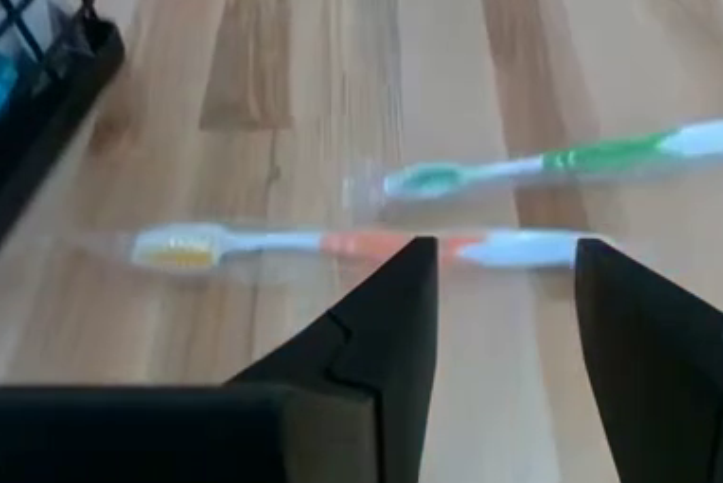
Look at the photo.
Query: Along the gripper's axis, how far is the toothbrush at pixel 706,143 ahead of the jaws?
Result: 155 mm ahead.
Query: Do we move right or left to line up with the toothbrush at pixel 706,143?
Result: Confirmed: right.
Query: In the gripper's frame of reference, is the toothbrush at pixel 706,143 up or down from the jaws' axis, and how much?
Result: Go 32 mm down.
